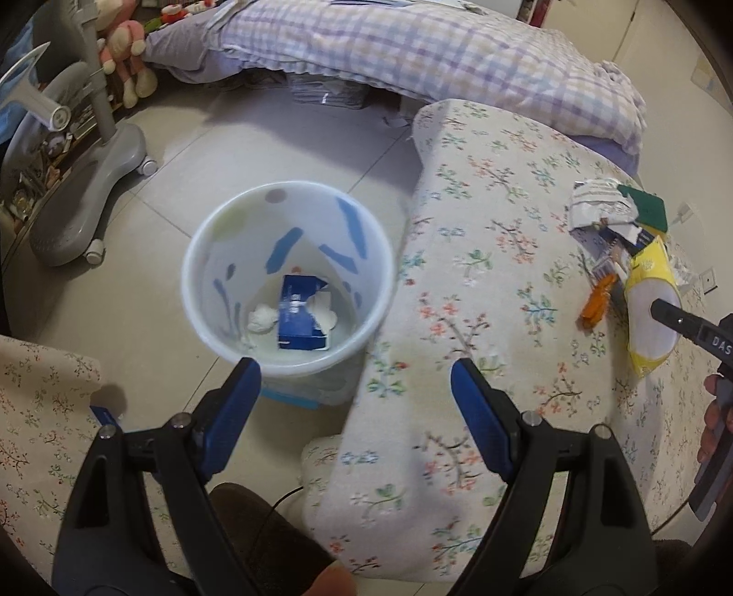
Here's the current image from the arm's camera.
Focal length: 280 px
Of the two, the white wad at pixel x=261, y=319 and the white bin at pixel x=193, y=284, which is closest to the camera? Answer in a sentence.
Between the white wad at pixel x=261, y=319 and the white bin at pixel x=193, y=284, the one more in the foreground is the white bin.
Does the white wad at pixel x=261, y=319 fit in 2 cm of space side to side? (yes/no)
No
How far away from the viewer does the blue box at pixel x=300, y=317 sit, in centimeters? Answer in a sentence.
The blue box at pixel x=300, y=317 has a depth from the camera of 36.9 cm.
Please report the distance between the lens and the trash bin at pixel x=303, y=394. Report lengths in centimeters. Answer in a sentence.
The camera sees the trash bin at pixel x=303, y=394 at a depth of 35.0 cm.
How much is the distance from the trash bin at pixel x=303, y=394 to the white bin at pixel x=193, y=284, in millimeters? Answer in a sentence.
The vector from the trash bin at pixel x=303, y=394 to the white bin at pixel x=193, y=284 has a length of 210 mm.
